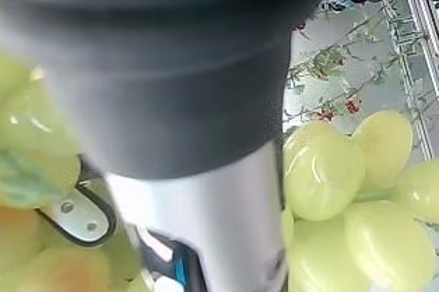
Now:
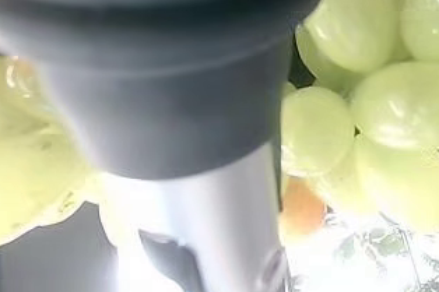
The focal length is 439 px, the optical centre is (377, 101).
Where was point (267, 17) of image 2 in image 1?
on the gripper
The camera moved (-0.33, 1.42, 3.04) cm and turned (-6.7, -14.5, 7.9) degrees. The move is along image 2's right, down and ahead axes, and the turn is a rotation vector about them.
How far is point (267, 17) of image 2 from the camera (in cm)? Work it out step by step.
Same point in image 1: it moves with the camera, so can't triangulate
Depth ~ 5.5 cm
